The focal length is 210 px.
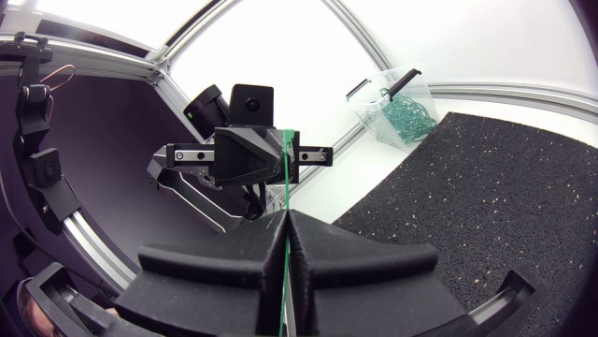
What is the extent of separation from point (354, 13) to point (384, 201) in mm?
721

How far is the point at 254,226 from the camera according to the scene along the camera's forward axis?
0.242ft

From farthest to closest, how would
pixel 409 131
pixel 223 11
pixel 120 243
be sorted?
pixel 120 243 → pixel 223 11 → pixel 409 131

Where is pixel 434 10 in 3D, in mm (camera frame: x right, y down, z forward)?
(380, -389, 362)

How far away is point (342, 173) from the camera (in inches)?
27.57

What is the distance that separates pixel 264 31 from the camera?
28.65 inches

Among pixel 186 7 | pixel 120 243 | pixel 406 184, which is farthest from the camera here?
pixel 120 243

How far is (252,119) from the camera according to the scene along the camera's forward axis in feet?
0.720

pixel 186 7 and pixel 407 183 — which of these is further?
pixel 186 7

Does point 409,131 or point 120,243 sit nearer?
point 409,131

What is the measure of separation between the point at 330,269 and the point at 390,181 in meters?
0.483

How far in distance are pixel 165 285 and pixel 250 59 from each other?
0.838m

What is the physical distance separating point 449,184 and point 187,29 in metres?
0.959

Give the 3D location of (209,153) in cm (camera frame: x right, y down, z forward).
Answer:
(-7.2, -0.3, 18.0)

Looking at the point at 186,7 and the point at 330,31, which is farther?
the point at 330,31

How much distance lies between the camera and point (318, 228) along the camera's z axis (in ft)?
0.233

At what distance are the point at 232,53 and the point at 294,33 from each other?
0.851ft

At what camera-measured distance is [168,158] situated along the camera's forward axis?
0.169m

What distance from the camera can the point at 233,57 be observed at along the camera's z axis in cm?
74.5

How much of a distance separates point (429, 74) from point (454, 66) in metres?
0.143

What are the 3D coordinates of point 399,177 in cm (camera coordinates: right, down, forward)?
(25.3, 4.5, 44.6)

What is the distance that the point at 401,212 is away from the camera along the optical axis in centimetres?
36.2

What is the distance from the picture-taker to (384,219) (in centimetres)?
38.4
